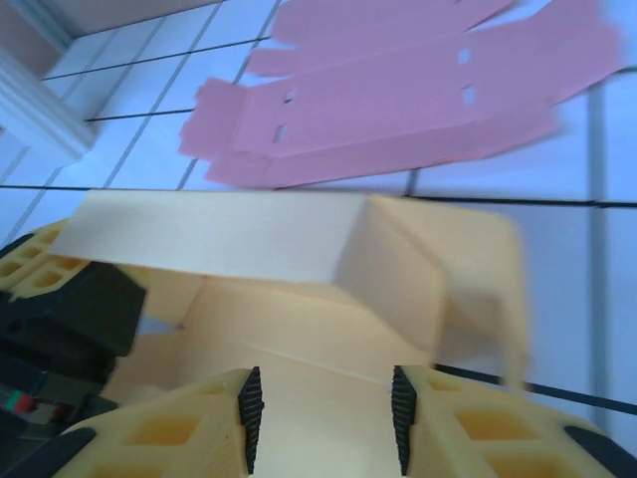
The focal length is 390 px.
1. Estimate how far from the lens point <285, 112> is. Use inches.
About 13.2 in from the camera.
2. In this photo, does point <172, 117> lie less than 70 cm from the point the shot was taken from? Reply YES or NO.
YES.
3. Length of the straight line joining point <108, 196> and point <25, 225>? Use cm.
About 29.7 cm apart.
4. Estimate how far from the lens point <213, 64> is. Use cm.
Somewhere near 42.7 cm.
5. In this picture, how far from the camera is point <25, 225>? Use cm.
The camera is 40.1 cm from point <25, 225>.
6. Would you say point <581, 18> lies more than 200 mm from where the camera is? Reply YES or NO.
YES.
